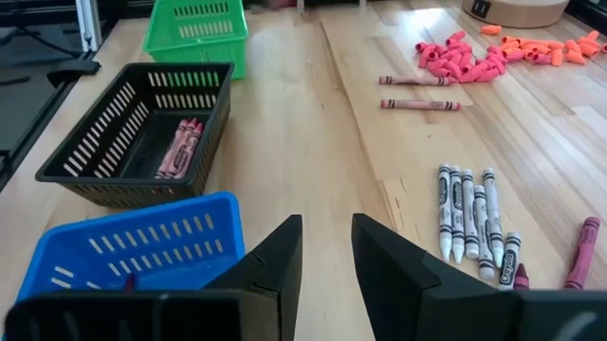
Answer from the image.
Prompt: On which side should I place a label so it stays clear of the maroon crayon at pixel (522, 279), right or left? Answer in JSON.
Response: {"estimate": "left"}

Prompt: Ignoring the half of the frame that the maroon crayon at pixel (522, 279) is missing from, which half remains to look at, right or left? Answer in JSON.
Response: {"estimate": "right"}

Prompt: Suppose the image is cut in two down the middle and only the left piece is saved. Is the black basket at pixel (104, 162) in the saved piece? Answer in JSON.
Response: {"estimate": "yes"}

